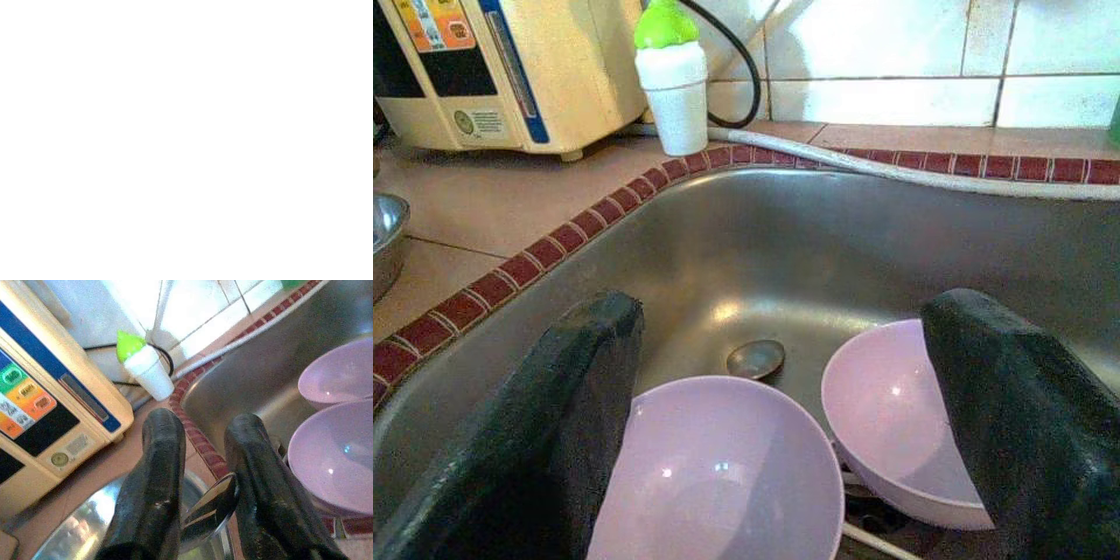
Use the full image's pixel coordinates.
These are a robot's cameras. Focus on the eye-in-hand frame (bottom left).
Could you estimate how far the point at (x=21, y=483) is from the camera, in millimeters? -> Looks like 292 mm.
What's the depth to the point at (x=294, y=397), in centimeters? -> 41.9 cm or so.
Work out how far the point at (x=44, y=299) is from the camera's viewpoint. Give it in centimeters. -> 36.6 cm, roughly.
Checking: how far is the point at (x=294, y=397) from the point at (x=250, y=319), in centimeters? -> Around 16.3 cm.
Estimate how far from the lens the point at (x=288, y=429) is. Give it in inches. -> Looks like 15.0 in.
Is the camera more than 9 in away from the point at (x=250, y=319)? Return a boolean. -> True
